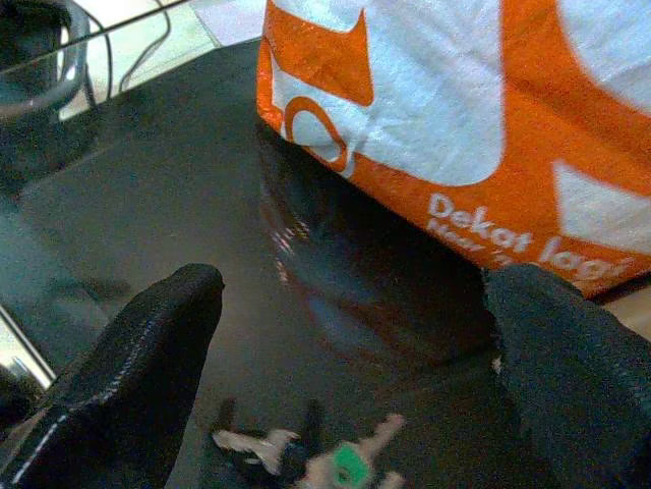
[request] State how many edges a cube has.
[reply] Twelve edges.
[request] Next, the distance between the keys at (326, 464) and the surface at (407, 209). Use millimeters. Answer in JSON.
[reply] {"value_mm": 148}
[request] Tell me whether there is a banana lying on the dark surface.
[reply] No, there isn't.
[request] Does the gap between the lens and the surface at (591, 48) exceed 170mm? Answer in JSON.
[reply] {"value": false}
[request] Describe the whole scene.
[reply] An orange and white bag with printed lettering sits on a dark, glossy surface that reflects it. Two dark gripper fingers reach in from the lower left and right, with a small blurry bunch of what look like keys, including a green patch, between them. Cables and a dark object can be seen at the upper left.
[request] How far away does the surface at (272, 52) sit from the point where this was shot in millimeters? Answer in JSON.
[reply] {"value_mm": 249}
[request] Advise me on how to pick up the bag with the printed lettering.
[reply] Pinch a fold of its flexible material firmly and lift slowly, in case there is something inside.
